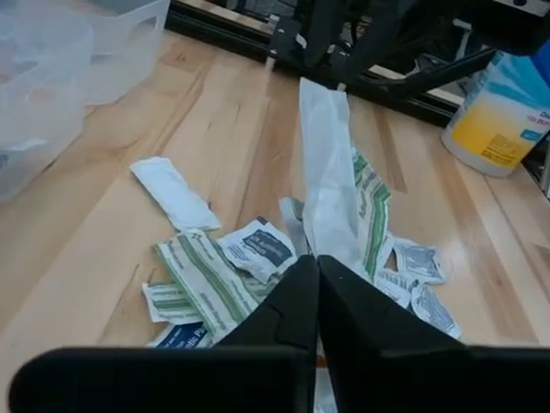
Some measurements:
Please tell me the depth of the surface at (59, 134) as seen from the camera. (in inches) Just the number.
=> 11.4
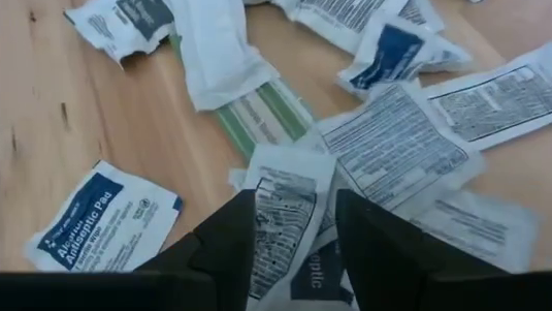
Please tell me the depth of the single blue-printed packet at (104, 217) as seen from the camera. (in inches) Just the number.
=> 5.2
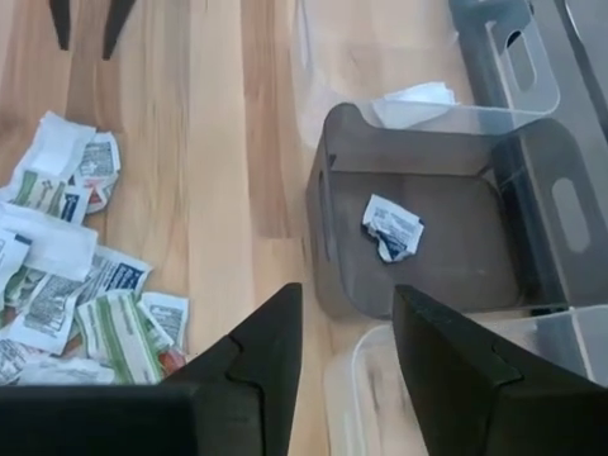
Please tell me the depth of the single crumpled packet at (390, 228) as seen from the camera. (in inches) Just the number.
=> 12.2
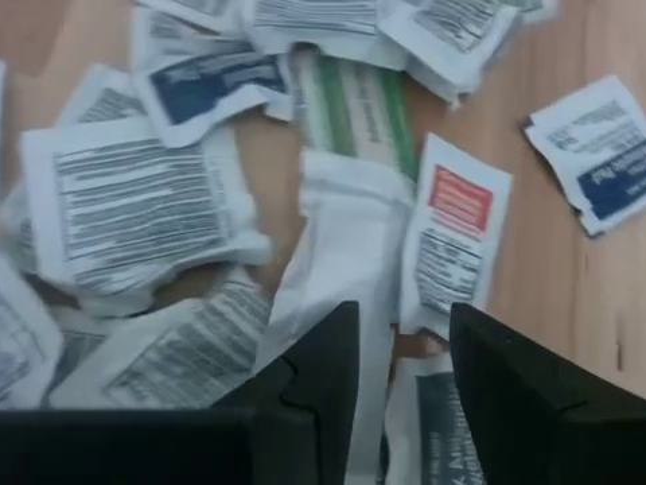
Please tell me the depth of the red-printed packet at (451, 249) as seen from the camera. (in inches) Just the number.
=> 4.7
